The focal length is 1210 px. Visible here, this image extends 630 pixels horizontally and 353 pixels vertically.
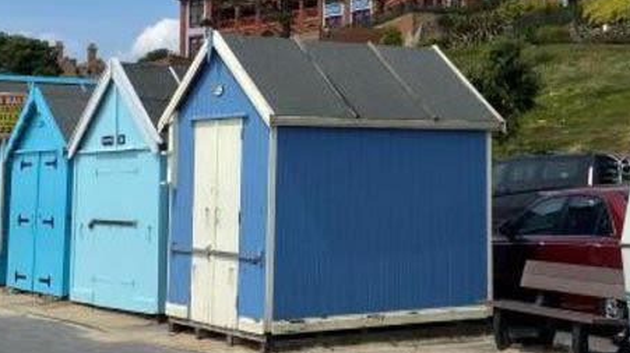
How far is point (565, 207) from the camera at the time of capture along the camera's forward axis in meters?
14.4

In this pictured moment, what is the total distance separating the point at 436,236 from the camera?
14.8m

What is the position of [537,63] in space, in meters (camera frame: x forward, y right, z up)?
(49.20, 9.17, 4.67)

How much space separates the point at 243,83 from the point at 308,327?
9.72ft

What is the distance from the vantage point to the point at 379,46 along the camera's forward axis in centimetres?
1596

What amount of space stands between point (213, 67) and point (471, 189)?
3601mm

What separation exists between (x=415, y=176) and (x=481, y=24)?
4739 centimetres

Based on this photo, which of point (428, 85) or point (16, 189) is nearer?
point (428, 85)

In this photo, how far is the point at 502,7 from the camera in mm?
63049

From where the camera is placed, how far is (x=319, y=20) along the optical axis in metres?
76.2

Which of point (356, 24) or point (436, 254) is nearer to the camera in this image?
point (436, 254)

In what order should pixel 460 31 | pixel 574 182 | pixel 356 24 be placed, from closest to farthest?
1. pixel 574 182
2. pixel 460 31
3. pixel 356 24

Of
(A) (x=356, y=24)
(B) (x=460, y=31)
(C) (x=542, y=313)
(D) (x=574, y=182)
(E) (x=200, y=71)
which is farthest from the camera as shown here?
(A) (x=356, y=24)

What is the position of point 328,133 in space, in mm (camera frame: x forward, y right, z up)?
(14173, 167, 510)

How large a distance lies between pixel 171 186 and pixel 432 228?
3.69 metres

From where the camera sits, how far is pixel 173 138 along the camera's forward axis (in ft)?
53.2

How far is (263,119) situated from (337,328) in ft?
8.47

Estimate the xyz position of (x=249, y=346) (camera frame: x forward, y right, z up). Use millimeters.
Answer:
(14307, -761, -1990)

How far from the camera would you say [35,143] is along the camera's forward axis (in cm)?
2132

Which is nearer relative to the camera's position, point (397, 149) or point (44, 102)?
point (397, 149)

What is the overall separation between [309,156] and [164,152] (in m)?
3.50

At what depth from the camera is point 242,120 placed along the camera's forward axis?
14504 millimetres

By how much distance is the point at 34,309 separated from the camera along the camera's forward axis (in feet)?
62.8
